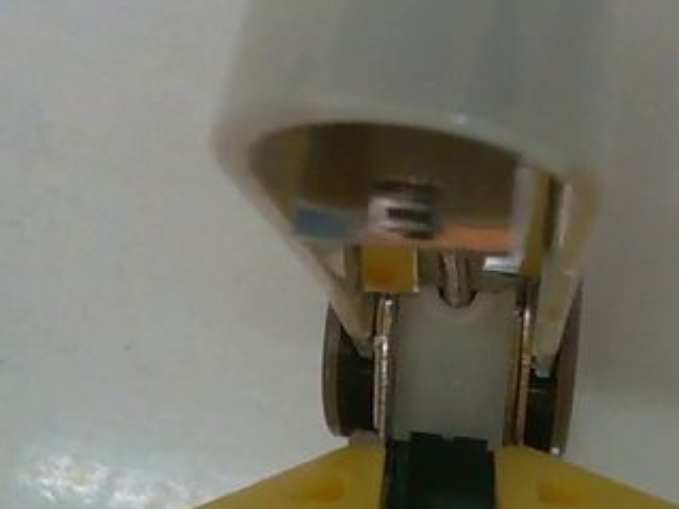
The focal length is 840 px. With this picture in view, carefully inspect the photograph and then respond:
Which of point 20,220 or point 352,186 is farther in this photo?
point 20,220

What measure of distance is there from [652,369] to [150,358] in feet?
0.232

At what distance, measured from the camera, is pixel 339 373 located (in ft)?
0.325

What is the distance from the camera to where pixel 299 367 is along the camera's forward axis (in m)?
0.121

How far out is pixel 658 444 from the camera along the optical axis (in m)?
0.111

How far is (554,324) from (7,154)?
0.082m

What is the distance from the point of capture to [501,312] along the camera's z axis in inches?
3.67

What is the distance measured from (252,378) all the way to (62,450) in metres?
0.033

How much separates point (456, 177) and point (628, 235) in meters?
0.049

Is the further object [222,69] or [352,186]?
[222,69]

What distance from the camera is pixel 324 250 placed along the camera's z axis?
0.077 metres

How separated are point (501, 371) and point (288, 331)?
0.036 metres

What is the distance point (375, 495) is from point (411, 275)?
2.1 centimetres

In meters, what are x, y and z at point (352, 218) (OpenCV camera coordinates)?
(0.001, -0.003, 0.068)

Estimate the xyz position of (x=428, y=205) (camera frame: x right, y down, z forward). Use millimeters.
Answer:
(7, -4, 66)

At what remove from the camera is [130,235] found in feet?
0.402

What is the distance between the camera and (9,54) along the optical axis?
121 mm

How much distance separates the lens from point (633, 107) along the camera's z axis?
0.101m

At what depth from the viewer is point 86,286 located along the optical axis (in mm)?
126

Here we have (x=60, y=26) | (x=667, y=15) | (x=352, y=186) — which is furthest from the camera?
(x=60, y=26)

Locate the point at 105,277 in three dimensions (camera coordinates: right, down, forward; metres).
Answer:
(-0.033, 0.003, 0.125)

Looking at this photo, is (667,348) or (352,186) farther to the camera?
(667,348)

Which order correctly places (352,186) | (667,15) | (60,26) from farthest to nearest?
(60,26)
(667,15)
(352,186)
